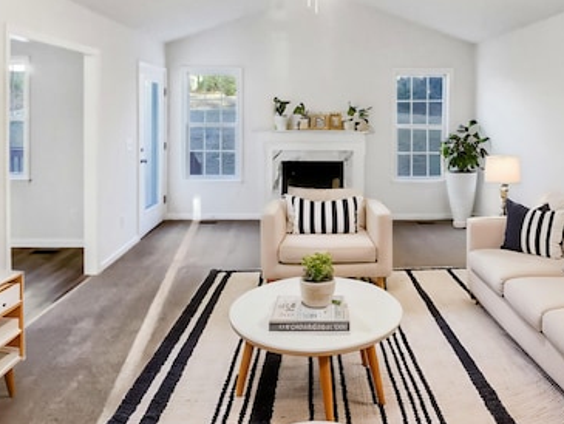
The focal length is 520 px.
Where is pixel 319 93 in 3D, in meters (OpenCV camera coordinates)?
(0.52, -1.65, 7.11)

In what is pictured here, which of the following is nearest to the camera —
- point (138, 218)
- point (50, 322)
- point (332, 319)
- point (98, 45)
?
point (332, 319)

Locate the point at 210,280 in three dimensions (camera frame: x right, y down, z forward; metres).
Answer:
(-0.62, 0.59, 4.71)

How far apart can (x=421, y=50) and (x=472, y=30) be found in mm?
893

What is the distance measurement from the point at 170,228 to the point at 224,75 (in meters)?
2.22

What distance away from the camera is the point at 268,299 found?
299 cm

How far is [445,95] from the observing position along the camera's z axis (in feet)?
23.4

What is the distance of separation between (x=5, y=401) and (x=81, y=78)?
12.6 feet

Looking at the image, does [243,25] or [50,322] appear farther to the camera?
[243,25]

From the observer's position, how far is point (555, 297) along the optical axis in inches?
111

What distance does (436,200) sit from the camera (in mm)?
7292

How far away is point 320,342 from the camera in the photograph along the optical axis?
7.96 ft

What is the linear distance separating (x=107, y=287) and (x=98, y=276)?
0.36m

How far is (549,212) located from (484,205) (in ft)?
10.4

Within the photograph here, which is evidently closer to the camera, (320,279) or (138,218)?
(320,279)

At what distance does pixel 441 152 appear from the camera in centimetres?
701

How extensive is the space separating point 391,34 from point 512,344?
194 inches

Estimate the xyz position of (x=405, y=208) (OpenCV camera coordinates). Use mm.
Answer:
(1760, -65, 7306)

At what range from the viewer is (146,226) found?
21.4ft

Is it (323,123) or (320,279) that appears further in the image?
(323,123)

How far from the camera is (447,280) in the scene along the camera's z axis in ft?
14.9

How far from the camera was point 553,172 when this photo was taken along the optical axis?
4764 mm

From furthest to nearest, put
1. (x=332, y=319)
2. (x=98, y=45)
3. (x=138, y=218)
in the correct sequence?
(x=138, y=218)
(x=98, y=45)
(x=332, y=319)
